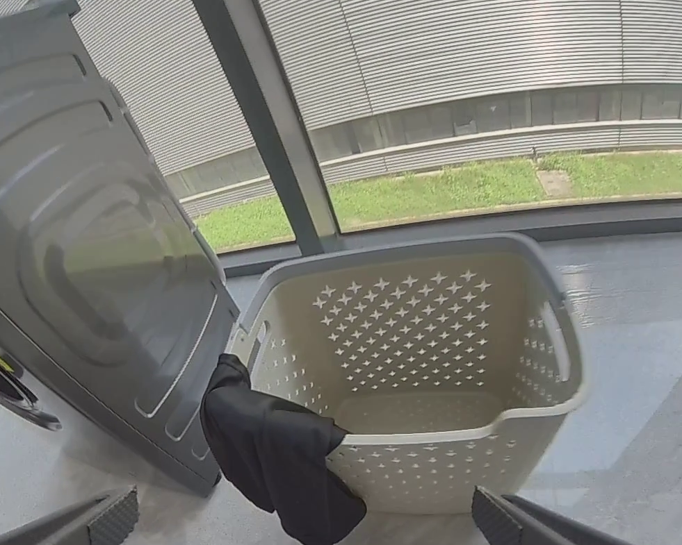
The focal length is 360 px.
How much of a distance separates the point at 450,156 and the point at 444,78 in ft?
0.65

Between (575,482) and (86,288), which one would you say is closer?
(86,288)

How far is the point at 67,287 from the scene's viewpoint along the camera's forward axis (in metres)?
0.38

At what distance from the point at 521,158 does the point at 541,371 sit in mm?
658

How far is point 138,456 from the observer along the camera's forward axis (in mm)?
458

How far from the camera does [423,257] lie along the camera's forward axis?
1.574 feet

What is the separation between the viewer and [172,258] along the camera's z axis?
581 millimetres

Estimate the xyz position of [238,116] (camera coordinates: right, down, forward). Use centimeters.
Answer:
(-25.0, -40.2, 86.2)

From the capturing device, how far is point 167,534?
545 mm

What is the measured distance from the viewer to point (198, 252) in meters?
0.65

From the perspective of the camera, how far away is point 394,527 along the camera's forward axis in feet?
1.62

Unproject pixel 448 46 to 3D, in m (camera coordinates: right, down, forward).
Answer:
(0.248, -0.505, 0.735)

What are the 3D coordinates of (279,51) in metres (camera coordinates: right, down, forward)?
(-0.132, -0.528, 0.780)

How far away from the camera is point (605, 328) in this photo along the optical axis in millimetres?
674

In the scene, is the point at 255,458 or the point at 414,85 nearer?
the point at 255,458

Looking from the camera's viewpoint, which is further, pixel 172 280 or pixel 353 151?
pixel 353 151

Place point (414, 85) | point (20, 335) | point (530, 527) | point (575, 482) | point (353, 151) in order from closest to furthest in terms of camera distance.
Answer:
1. point (530, 527)
2. point (20, 335)
3. point (575, 482)
4. point (414, 85)
5. point (353, 151)

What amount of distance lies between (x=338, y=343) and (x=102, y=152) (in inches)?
19.09

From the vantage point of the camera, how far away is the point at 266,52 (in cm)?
74.3

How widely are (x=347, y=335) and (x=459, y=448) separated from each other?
304mm

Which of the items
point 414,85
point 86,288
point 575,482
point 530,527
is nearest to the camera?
point 530,527

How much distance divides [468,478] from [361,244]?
2.470 feet

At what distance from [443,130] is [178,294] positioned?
0.72 metres
